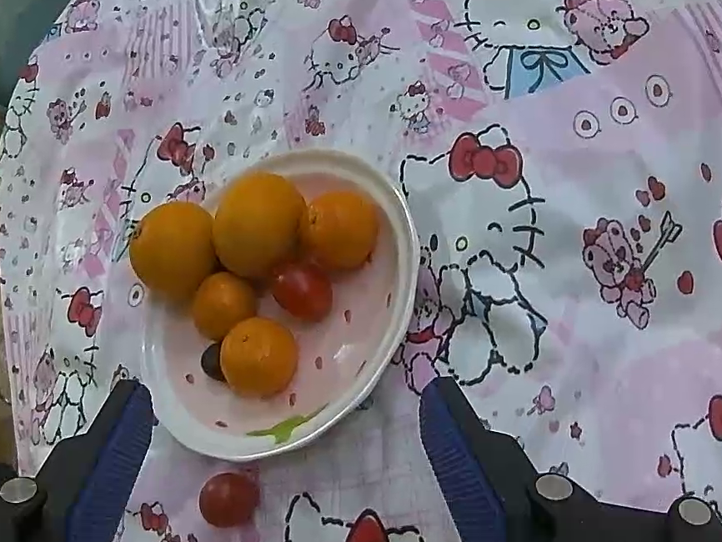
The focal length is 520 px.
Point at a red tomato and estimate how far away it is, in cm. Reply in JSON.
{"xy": [303, 291], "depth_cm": 28.4}
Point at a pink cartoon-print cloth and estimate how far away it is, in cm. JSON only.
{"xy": [637, 8], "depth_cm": 21.1}
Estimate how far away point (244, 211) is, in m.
0.293
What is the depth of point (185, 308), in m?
0.350
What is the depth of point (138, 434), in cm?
10.5
